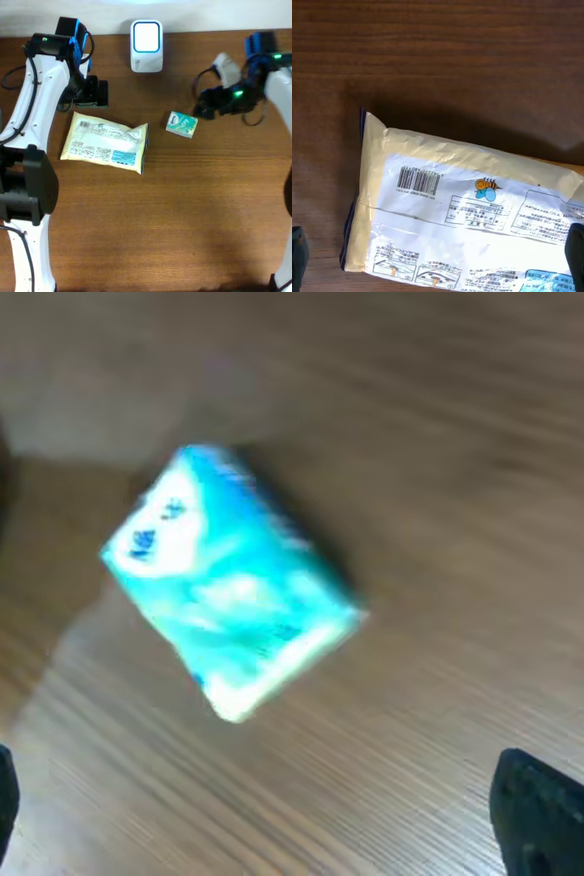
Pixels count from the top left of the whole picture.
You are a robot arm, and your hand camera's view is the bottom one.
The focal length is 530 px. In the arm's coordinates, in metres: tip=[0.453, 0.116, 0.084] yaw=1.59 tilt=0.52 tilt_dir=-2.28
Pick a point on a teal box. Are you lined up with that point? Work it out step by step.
Teal box: at (232, 602)
Going straight down, the gripper lands at: (359, 663)
Offset right in the image ≈ -0.036 m
Offset up in the image ≈ 0.022 m
Image right, in the arm's axes = (cos(yaw), sin(yaw)) = (cos(1.59), sin(1.59)) = (-0.019, 1.000)
Image up, in the arm's axes = (-sin(yaw), cos(yaw)) = (-1.000, -0.019)
Move = offset right × image right + offset up × image up = -0.036 × (-0.019, 1.000) + 0.022 × (-1.000, -0.019) = (-0.021, -0.036) m
Goal = tip + move = (0.453, 0.116) + (-0.021, -0.036) = (0.432, 0.080) m
Length of the move = √((-0.021)² + (-0.036)²) = 0.042 m
Lined up (within 0.02 m)? 0.042 ≥ 0.02, so no
